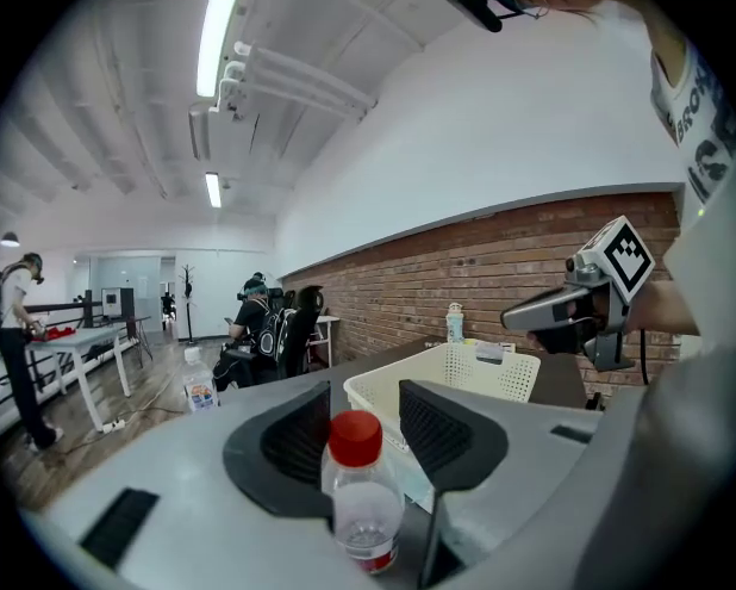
**Which has more distance from the camera: the cream perforated basket at (461, 354) or the red cap at (355, 439)?**
the cream perforated basket

**distance camera the point at (303, 136)
Give it in meters.**
about 1.95 meters

**How far is it from the cream perforated basket at (461, 354) over to the red cap at (355, 439) in meters?**
about 0.46 meters

**More than 3 meters between the camera and the point at (374, 303)?**
no

**How far is the point at (280, 275) located from the point at (297, 266) in meters?**
about 1.34 meters

**Which sits further from the lens, the point at (297, 266) or the point at (245, 212)?**
the point at (245, 212)

**Depth reading at the point at (498, 233) in meters?**
about 0.78 meters

